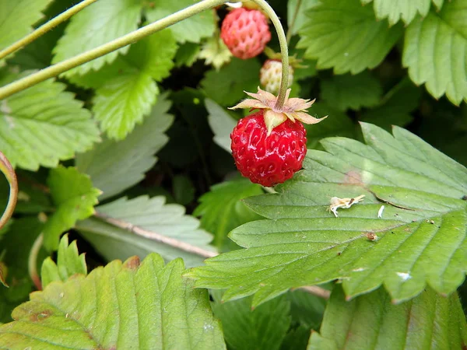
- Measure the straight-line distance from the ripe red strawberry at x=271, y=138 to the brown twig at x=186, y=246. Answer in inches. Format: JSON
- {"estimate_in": 1.3}
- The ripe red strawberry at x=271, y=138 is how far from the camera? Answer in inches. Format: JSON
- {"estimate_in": 4.0}
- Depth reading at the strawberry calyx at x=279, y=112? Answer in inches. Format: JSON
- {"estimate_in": 4.0}
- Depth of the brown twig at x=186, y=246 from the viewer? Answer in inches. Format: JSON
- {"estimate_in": 4.8}
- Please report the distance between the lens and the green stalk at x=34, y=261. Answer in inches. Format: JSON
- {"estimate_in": 5.0}
